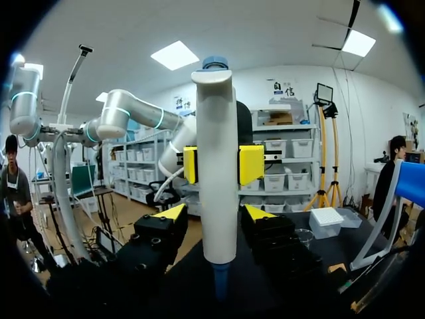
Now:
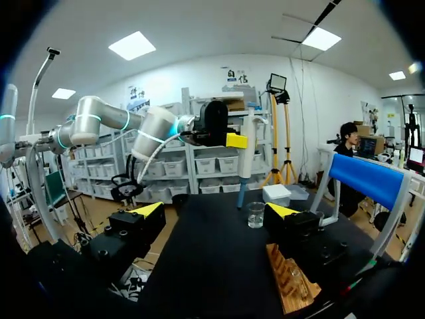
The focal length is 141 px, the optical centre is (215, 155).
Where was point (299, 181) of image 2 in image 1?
[344, 204]
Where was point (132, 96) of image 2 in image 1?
[178, 106]
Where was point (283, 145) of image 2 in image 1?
[331, 163]
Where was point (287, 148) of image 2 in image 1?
[335, 167]
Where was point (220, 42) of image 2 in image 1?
[263, 52]
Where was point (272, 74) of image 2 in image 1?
[318, 84]
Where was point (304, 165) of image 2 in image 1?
[350, 187]
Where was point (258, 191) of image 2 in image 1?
[302, 214]
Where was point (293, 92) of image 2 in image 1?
[340, 104]
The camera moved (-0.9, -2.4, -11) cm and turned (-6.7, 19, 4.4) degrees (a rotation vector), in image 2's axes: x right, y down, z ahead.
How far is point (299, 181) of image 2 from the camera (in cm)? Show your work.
Same point in image 1: (344, 204)
Lens distortion: too large to triangulate
Depth ≈ 237.8 cm
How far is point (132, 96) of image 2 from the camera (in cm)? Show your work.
Same point in image 1: (178, 106)
Lens distortion: too large to triangulate
Depth ≈ 236.0 cm
